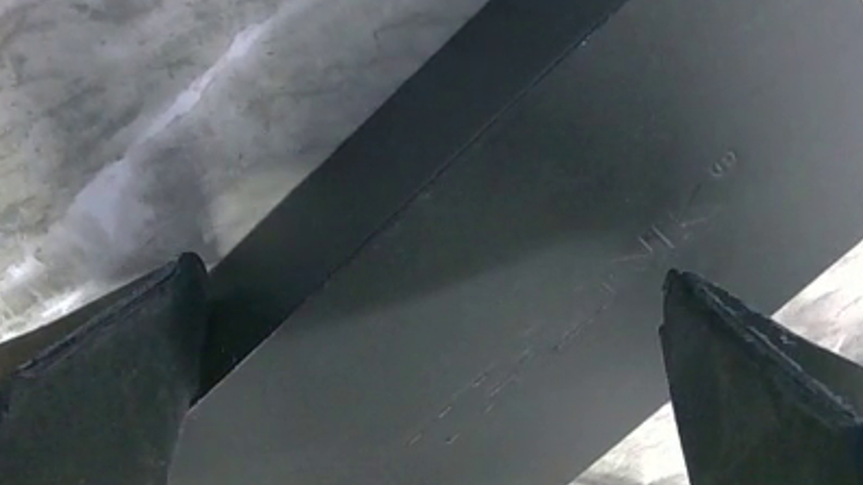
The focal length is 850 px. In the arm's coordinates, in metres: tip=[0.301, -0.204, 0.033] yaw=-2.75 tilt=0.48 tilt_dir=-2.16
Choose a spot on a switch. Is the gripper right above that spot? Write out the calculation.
Switch: pixel (579, 222)
Spot straight below the gripper: (432, 284)
Offset right in the image ~ 0.025 m
Offset up in the image ~ 0.009 m
Image right, in the arm's axes = (cos(yaw), sin(yaw)) = (cos(-2.75), sin(-2.75)) = (-0.924, -0.382)
Image up, in the arm's axes = (-sin(yaw), cos(yaw)) = (0.382, -0.924)
Move = offset right * image right + offset up * image up = 0.025 * (-0.924, -0.382) + 0.009 * (0.382, -0.924) = (-0.020, -0.018) m
Goal = tip + move = (0.301, -0.204) + (-0.020, -0.018) = (0.281, -0.222) m
Length of the move = sqrt((-0.020)**2 + (-0.018)**2) = 0.027 m
Lined up (within 0.02 m)? 0.027 >= 0.02, so no
